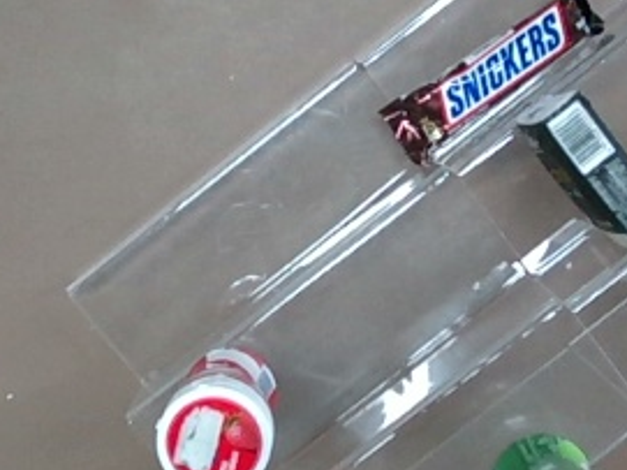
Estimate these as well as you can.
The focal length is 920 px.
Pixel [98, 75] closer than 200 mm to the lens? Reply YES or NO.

NO

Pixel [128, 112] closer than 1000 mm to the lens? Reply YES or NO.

YES

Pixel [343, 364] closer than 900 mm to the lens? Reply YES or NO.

YES

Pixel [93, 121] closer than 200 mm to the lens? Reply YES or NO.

NO

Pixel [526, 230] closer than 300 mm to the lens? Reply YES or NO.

NO

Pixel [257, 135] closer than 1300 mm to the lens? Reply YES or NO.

YES

